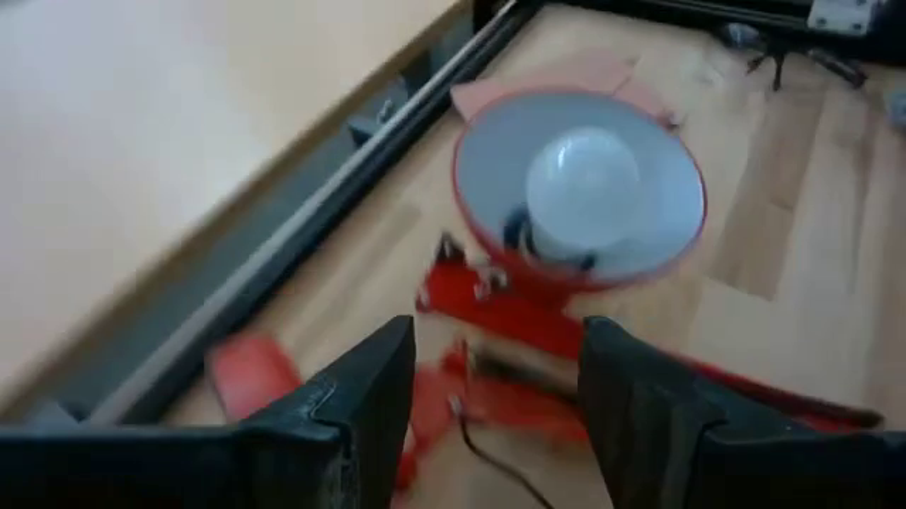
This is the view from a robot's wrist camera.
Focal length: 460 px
- Before grasping, in my camera's picture, do I need to go up or down to point straight at the white lightbulb at column 583, row 180?
A. down
B. up
- B
- How far forward of the tool tip is the white lightbulb at column 583, row 180, along the tool axis?
A. 0.05 meters
B. 0.08 meters
C. 0.12 meters
- C
- How much do the fingers need to go left or right to get in line with the white lightbulb at column 583, row 180?
A. left by 0.05 meters
B. right by 0.05 meters
- B
